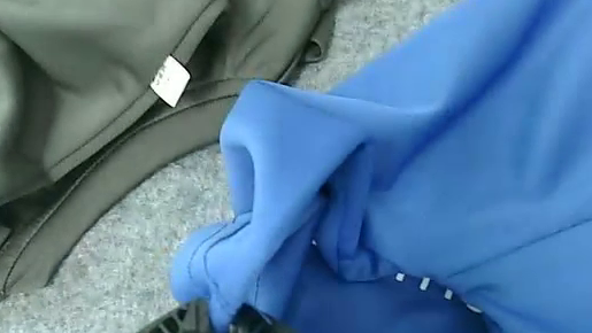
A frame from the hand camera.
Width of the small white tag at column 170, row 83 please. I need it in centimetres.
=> approximately 1.1 centimetres
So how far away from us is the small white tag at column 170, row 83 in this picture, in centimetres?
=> approximately 18.1 centimetres
